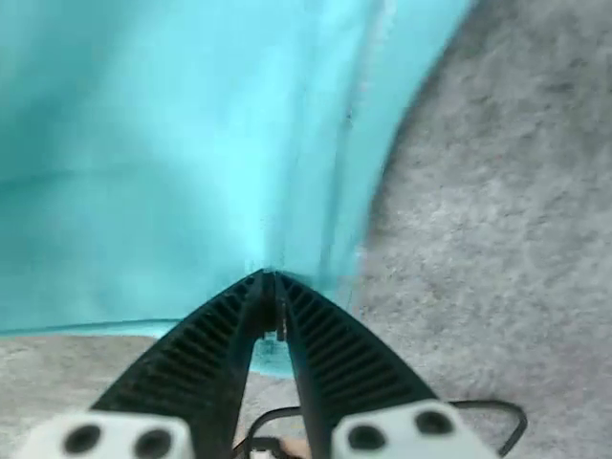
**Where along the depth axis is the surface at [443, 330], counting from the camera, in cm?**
17.4 cm

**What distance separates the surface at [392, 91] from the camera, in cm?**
11.5 cm

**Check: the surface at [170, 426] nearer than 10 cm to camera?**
yes

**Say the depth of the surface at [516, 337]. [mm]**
175 mm

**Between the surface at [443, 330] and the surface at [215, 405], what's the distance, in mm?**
116 mm

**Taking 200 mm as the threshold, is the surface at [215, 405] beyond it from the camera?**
no

